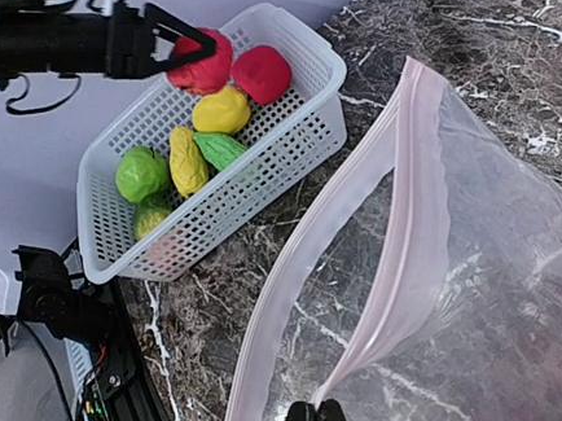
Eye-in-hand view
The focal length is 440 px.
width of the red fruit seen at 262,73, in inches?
Something like 2.8 in.
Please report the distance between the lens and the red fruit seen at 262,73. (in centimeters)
About 53.1 cm.
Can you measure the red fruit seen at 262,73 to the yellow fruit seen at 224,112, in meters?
~0.067 m
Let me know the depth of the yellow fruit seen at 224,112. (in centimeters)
The yellow fruit seen at 224,112 sits about 54.2 cm away.
